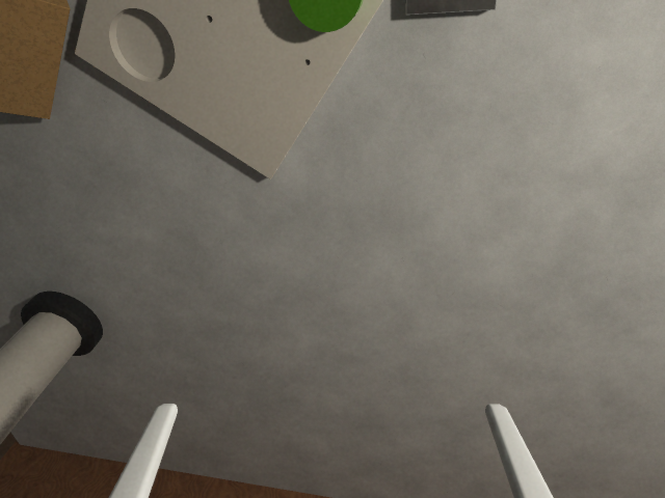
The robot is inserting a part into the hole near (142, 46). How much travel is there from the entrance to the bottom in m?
around 0.01 metres
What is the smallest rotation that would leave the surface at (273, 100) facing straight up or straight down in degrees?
around 0 degrees
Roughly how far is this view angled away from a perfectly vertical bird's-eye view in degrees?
around 36 degrees
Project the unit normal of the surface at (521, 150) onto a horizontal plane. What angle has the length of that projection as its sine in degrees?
around 0 degrees
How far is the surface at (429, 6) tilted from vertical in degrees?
around 90 degrees
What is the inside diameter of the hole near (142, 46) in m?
around 0.05 metres
